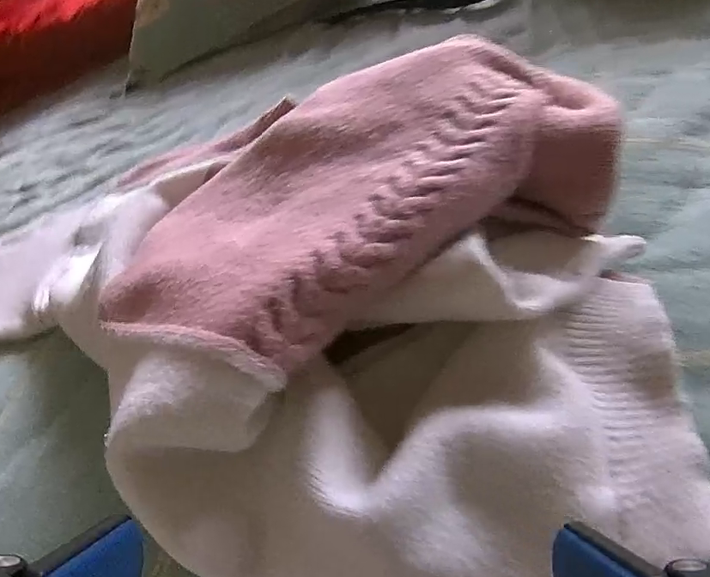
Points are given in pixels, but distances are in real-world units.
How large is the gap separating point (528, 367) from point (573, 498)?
0.048 m

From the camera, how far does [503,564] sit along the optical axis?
0.162 m

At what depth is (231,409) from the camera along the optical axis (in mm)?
178

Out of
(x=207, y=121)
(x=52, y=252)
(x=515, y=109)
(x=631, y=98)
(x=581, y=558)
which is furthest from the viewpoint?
(x=207, y=121)

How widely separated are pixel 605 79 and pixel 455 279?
0.268 metres

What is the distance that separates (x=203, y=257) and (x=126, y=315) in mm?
42

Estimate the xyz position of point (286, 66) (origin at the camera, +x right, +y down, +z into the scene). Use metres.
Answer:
(-0.066, -0.220, 0.601)

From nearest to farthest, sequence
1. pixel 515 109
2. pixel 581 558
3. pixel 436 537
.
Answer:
pixel 581 558, pixel 436 537, pixel 515 109

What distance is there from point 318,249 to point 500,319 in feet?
0.209

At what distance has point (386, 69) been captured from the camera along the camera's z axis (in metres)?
0.267

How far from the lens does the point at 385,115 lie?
0.244 m

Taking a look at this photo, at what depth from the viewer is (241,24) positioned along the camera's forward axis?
2.312 ft

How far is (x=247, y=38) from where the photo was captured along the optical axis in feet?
2.341

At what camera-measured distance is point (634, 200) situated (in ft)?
0.955

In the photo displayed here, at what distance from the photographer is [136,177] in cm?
47.0

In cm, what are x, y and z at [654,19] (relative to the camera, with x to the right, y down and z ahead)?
(23.9, -22.6, 44.5)

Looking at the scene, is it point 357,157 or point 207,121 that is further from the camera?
point 207,121

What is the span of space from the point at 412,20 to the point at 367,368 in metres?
0.461

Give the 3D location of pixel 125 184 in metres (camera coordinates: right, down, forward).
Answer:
(-0.176, -0.084, 0.470)

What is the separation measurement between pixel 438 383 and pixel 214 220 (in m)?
0.115

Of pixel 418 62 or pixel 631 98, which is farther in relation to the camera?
pixel 631 98

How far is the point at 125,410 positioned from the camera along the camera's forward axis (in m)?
0.185

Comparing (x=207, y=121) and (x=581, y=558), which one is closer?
(x=581, y=558)
